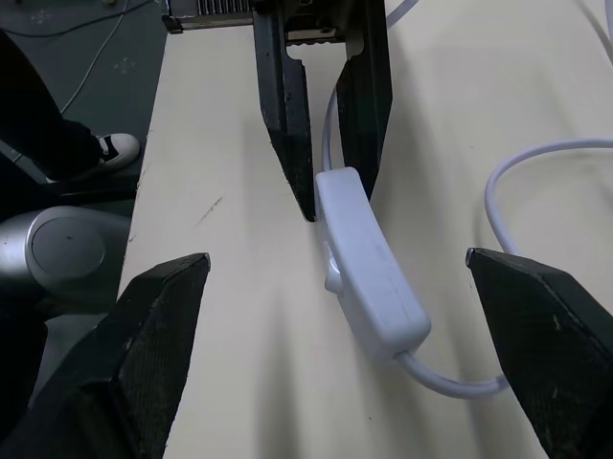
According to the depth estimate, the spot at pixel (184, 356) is 8.2 cm from the camera.
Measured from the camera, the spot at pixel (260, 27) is 12.1 cm away.
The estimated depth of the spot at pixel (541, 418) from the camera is 7.1 cm.
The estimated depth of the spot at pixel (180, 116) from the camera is 23.2 cm.
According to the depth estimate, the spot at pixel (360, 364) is 16.8 cm from the camera.
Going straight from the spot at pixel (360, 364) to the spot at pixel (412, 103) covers 15.4 cm.
